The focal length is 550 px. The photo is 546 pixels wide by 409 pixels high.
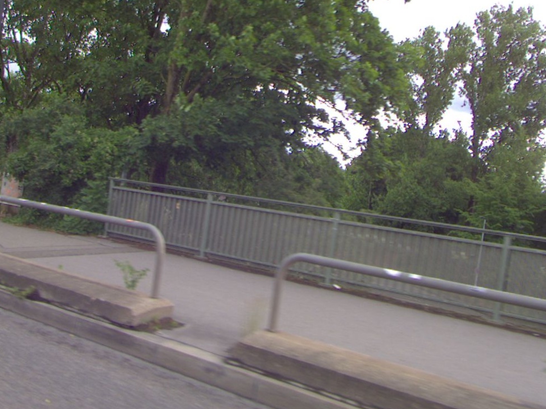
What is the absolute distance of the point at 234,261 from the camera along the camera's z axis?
9882 millimetres

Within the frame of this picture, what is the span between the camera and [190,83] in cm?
1558

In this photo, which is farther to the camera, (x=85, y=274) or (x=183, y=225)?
(x=183, y=225)

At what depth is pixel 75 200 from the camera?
1177 centimetres

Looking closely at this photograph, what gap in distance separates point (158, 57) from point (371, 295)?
28.0ft

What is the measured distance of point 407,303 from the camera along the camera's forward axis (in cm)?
835

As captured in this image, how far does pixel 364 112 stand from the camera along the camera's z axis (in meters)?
14.1

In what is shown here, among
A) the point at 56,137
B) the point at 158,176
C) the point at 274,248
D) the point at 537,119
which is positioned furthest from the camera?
the point at 537,119

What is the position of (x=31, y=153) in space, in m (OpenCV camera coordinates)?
(-5.27, -1.07, 11.77)

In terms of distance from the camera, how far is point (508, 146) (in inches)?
1662

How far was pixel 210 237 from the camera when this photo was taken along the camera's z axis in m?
10.2

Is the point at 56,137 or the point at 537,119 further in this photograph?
the point at 537,119

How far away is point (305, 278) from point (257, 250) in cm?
102

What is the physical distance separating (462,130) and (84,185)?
4917cm

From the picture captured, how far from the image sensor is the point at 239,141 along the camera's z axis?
37.9ft

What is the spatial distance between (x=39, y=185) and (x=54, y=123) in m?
1.51

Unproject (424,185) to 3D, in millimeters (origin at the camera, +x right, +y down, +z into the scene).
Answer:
(13458, -1620, 50577)

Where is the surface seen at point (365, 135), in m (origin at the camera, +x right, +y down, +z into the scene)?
(2.58, -1.87, 15.80)

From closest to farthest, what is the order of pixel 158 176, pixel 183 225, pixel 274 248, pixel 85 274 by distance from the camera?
pixel 85 274
pixel 274 248
pixel 183 225
pixel 158 176

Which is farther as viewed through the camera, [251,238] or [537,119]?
[537,119]

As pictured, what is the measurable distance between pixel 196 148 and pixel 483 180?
118 feet

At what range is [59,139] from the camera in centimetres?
1153

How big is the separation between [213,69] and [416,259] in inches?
306
